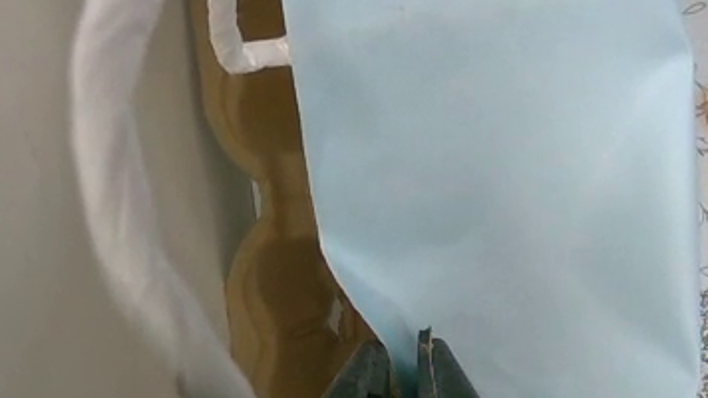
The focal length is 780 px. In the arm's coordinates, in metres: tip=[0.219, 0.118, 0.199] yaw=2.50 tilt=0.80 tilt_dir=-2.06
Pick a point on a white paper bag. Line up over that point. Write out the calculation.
White paper bag: at (492, 56)
Spot straight below the gripper: (475, 263)
Offset right in the image ≈ 0.016 m
Offset up in the image ≈ 0.057 m
Image right, in the arm's axes = (cos(yaw), sin(yaw)) = (cos(2.50), sin(2.50)) = (-0.801, 0.598)
Image up, in the arm's axes = (-sin(yaw), cos(yaw)) = (-0.598, -0.801)
Move = offset right × image right + offset up × image up = 0.016 × (-0.801, 0.598) + 0.057 × (-0.598, -0.801) = (-0.047, -0.036) m
New position = tip + move = (0.219, 0.118) + (-0.047, -0.036) = (0.172, 0.082) m
Distance to move = √((-0.047)² + (-0.036)²) = 0.059 m
Lined up to begin with (within 0.02 m)? 0.059 ≥ 0.02, so no
